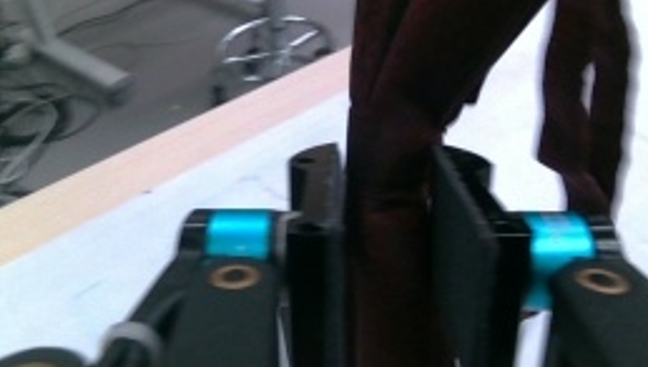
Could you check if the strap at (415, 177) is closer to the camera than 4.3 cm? No
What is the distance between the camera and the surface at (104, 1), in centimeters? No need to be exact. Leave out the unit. 203
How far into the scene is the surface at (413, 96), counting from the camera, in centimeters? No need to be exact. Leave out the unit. 9
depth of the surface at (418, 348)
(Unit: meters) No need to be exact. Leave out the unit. 0.10
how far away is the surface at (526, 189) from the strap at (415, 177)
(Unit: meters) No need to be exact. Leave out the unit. 0.25
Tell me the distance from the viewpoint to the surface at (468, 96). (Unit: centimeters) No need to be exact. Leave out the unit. 10
